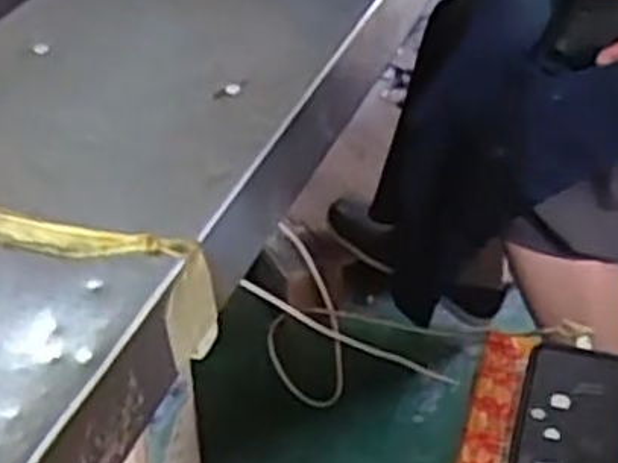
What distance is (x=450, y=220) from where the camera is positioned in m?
0.98

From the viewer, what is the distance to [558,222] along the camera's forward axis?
957 millimetres

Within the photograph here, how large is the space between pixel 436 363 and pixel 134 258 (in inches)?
38.01

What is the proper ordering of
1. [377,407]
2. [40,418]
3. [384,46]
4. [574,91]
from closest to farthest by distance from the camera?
1. [40,418]
2. [384,46]
3. [574,91]
4. [377,407]

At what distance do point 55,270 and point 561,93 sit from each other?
24.91 inches

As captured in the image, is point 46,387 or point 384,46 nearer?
point 46,387

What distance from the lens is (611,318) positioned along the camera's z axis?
1.49 metres

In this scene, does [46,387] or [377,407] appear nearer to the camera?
[46,387]

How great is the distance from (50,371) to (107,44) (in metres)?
0.29

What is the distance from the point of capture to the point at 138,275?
45.8 cm

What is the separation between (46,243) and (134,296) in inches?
2.37

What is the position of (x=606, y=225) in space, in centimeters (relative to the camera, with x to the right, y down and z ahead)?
(30.1, -0.6, 96.3)

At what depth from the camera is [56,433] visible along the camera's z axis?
0.39 meters

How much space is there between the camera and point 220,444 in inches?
49.28

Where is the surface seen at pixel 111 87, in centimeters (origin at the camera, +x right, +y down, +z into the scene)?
(-11.7, -8.7, 59.9)

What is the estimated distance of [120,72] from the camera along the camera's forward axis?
0.61m

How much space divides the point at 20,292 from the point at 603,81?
67.5 cm

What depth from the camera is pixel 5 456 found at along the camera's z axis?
38.4cm

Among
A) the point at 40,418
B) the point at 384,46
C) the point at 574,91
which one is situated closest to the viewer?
the point at 40,418

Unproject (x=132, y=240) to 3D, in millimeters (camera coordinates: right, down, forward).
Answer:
(-82, 4, 474)

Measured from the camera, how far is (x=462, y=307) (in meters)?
1.40

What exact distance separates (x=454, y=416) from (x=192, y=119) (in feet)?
2.82

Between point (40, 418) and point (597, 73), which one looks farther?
point (597, 73)
